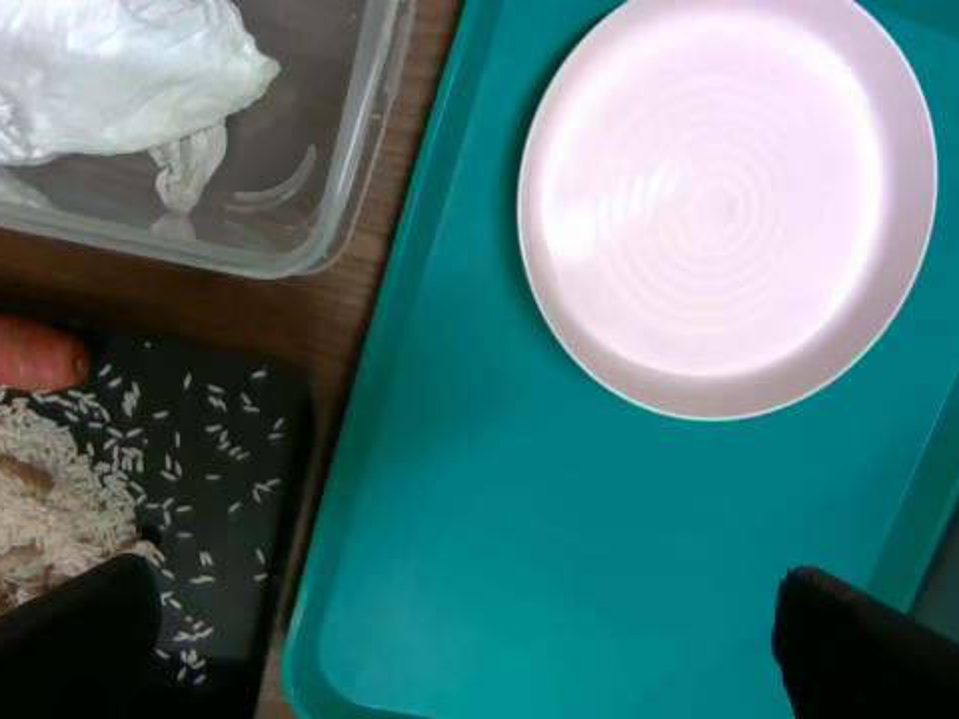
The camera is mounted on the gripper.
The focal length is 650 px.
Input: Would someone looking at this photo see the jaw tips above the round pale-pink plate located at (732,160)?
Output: no
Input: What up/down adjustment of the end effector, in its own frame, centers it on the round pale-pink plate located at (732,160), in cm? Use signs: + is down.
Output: -2.6
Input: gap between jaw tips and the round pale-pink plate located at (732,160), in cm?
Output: 25.5
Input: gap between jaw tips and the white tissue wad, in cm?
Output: 23.1
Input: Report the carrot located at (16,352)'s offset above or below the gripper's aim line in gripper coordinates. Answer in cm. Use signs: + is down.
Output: 3.2
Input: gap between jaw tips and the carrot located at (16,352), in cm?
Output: 23.0
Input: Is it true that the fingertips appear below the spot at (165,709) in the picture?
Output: no
